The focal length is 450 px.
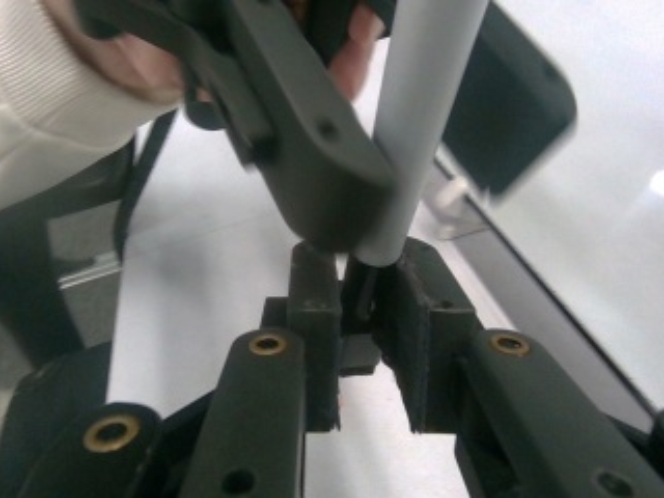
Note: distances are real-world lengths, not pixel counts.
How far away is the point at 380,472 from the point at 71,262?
1.639 meters

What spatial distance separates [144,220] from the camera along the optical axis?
334mm

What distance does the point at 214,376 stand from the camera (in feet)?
0.751

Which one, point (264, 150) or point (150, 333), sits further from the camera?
point (150, 333)

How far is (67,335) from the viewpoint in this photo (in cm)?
44.7

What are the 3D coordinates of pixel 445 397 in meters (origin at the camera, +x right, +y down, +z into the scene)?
(0.019, 0.025, 0.077)

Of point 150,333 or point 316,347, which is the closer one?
point 316,347

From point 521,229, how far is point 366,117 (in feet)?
0.625

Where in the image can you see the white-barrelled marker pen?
(416, 125)

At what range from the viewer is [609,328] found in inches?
7.80

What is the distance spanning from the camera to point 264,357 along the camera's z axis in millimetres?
67

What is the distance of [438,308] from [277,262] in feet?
0.702

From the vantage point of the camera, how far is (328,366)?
77mm

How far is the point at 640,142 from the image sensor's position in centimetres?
29.0

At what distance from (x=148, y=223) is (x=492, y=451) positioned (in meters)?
0.314

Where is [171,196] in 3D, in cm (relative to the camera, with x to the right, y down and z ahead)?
(-12.7, -4.2, 35.1)

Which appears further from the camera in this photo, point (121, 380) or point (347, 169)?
point (121, 380)

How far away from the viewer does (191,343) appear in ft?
0.809
